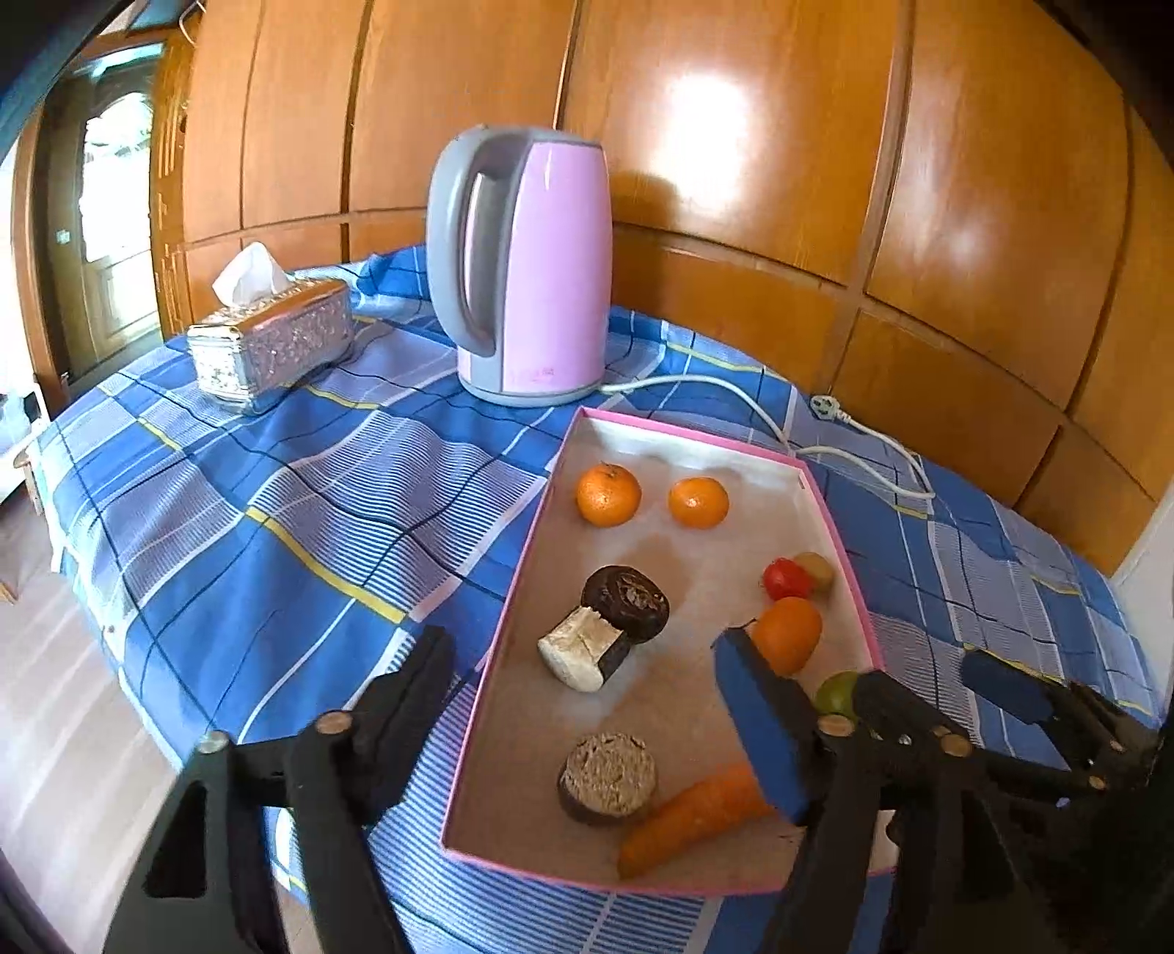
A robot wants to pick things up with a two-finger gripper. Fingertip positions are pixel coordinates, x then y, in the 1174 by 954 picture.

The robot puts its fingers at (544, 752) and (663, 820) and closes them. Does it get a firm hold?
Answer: Yes

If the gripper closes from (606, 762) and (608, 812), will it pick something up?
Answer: No

